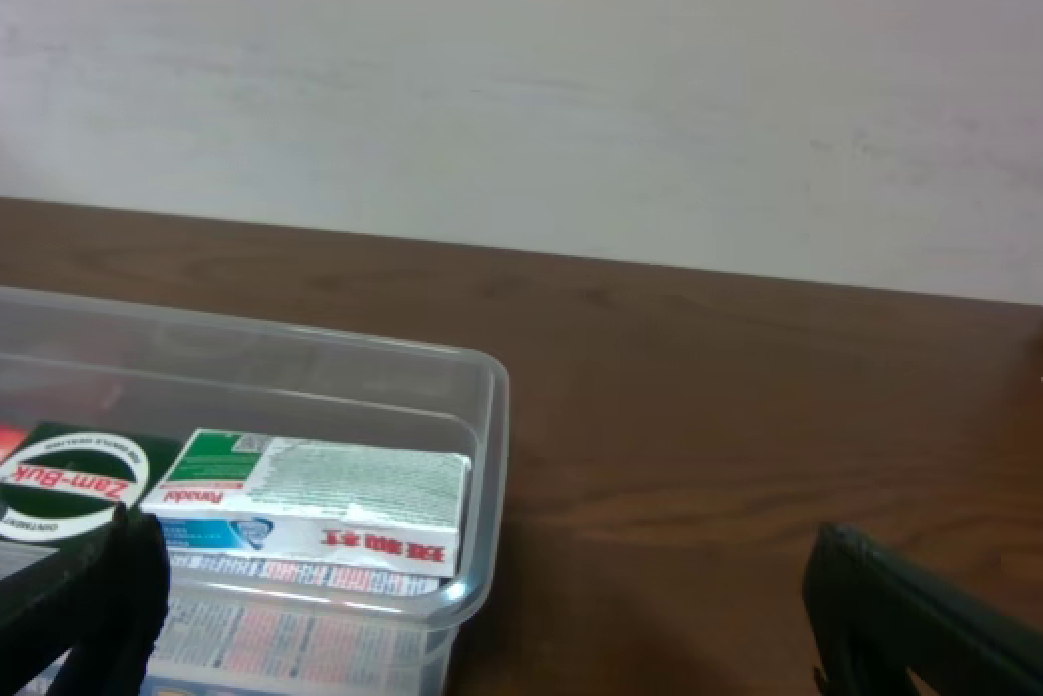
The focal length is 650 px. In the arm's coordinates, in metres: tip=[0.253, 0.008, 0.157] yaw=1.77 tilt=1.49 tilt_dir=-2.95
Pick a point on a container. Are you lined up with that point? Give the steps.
Container: pixel (22, 357)
Spot straight below the gripper: below the image
Offset right in the image ≈ -0.208 m
Offset up in the image ≈ 0.183 m
Image right, in the arm's axes = (cos(yaw), sin(yaw)) = (cos(1.77), sin(1.77)) = (-0.198, 0.980)
Image up, in the arm's axes = (-sin(yaw), cos(yaw)) = (-0.980, -0.198)
Move = offset right × image right + offset up × image up = -0.208 × (-0.198, 0.980) + 0.183 × (-0.980, -0.198) = (-0.138, -0.240) m
New position = tip + move = (0.253, 0.008) + (-0.138, -0.240) = (0.115, -0.232) m
Distance to move = √((-0.138)² + (-0.240)²) = 0.277 m
Lined up (within 0.02 m)? 0.277 ≥ 0.02, so no
